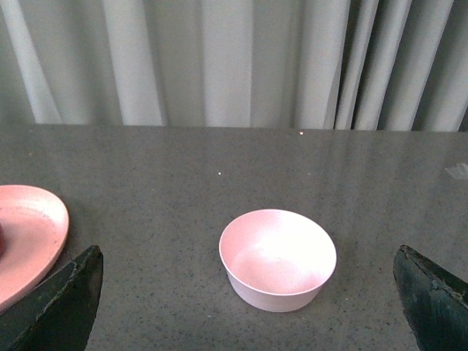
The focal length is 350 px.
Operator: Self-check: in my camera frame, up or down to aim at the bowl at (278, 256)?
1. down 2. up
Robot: 1. down
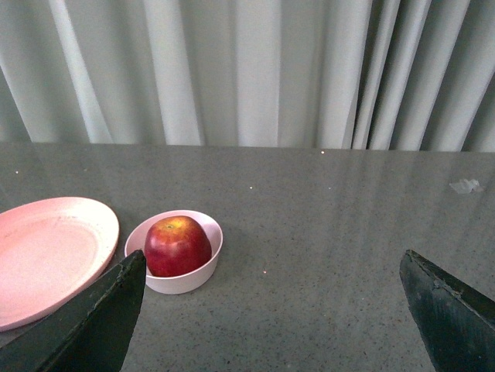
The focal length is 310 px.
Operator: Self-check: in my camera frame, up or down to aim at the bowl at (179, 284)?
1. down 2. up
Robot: 1. down
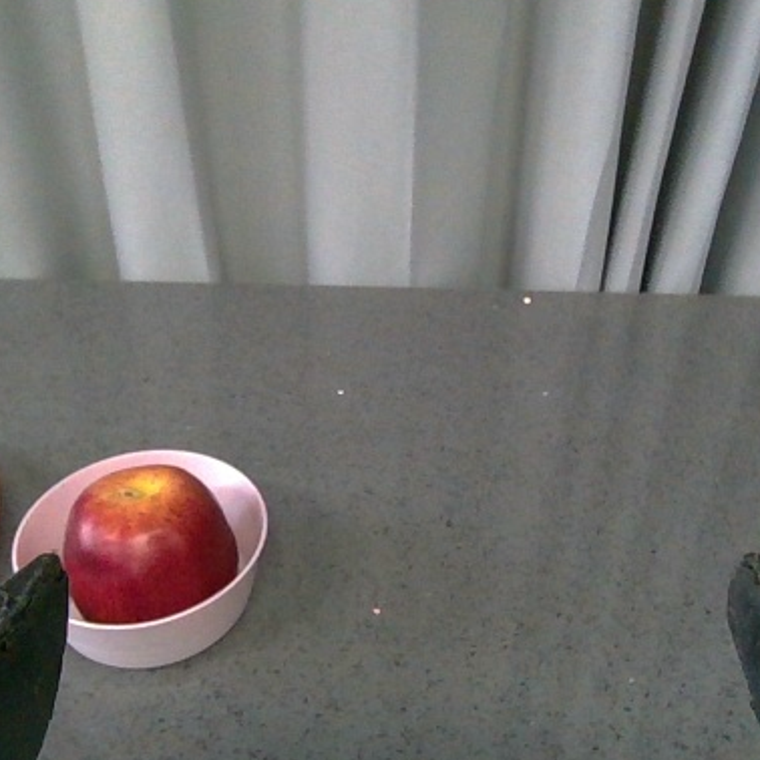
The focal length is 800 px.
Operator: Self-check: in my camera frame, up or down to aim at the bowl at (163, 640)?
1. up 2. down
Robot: 2. down
